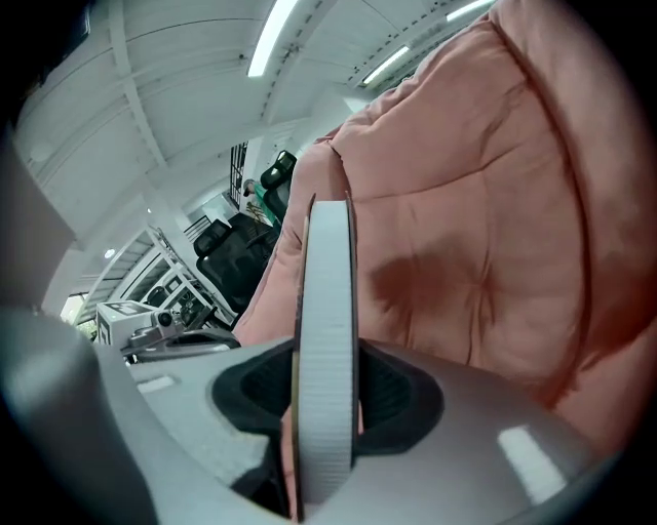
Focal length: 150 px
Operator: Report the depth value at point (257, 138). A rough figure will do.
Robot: ~2623 mm
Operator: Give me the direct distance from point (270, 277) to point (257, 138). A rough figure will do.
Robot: ~3785 mm
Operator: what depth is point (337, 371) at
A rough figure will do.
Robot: ~68 mm
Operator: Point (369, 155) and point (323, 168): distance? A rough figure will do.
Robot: ~124 mm
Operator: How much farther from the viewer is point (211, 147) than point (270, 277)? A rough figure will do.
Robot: ~1498 mm
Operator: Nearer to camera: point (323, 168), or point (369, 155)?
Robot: point (369, 155)
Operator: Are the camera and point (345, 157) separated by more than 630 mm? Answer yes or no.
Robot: no
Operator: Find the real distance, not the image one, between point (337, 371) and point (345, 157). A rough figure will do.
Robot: ~344 mm
